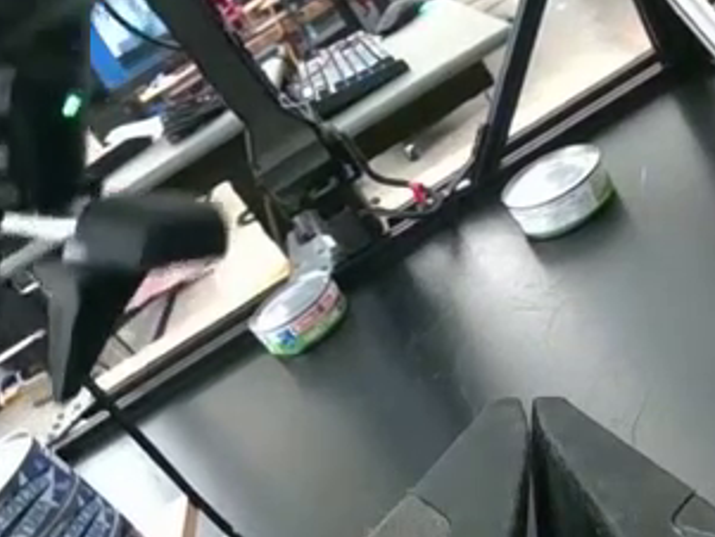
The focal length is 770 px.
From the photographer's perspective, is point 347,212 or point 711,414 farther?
point 347,212

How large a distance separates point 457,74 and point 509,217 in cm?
41.9

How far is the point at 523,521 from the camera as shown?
0.069 metres

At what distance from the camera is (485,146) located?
0.732 metres

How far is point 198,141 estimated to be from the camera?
3.451 ft

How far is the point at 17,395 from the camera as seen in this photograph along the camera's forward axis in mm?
4065

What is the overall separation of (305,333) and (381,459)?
0.211 m

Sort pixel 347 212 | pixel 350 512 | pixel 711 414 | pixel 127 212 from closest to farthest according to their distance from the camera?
pixel 127 212
pixel 711 414
pixel 350 512
pixel 347 212

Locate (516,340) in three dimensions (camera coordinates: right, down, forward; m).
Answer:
(0.107, 0.049, 0.505)

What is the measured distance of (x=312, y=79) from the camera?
1.249 metres

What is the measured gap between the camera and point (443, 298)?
2.018 feet

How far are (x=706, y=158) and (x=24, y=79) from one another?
1.496 ft

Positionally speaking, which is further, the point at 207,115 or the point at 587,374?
the point at 207,115

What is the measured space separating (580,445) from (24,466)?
1.275 feet

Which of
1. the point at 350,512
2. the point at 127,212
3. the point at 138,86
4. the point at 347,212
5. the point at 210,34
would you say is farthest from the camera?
the point at 138,86

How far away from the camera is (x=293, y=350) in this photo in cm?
68.5

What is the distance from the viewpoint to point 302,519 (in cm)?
48.3

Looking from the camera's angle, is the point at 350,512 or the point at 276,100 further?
the point at 276,100

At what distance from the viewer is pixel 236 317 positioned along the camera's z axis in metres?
0.817

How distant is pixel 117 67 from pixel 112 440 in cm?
53.0

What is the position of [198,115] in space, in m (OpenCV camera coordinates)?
(-0.214, -0.210, 1.106)

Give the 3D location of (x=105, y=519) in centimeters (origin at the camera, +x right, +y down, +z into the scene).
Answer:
(-13.6, 13.7, 43.5)

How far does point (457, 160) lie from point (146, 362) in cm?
40.2
